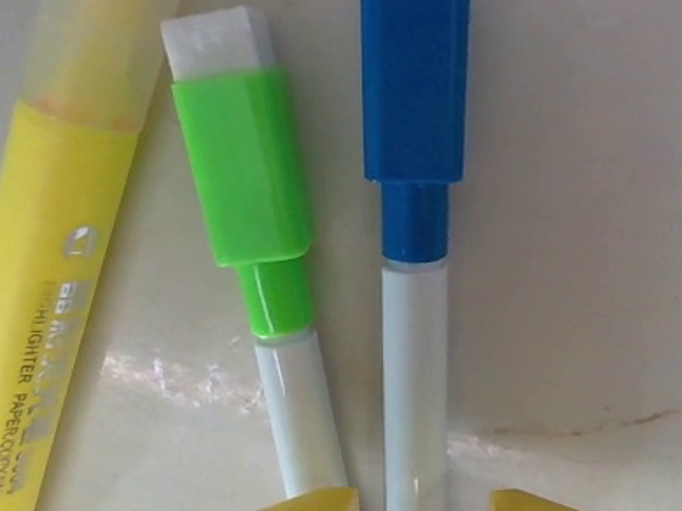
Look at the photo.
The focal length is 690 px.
Depth to the blue cap near (415, 76), please. 8.2 centimetres
Find the distance between the yellow highlighter near (25, 382) and pixel (105, 191). 3.0 centimetres
i need the depth for the yellow highlighter near (25, 382) 10.0 centimetres
What's the camera's distance to pixel (488, 133)? 9.2 centimetres
